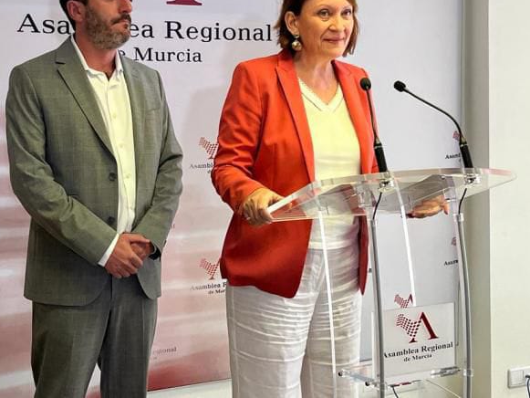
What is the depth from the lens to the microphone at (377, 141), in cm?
159.3
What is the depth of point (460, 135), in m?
1.65
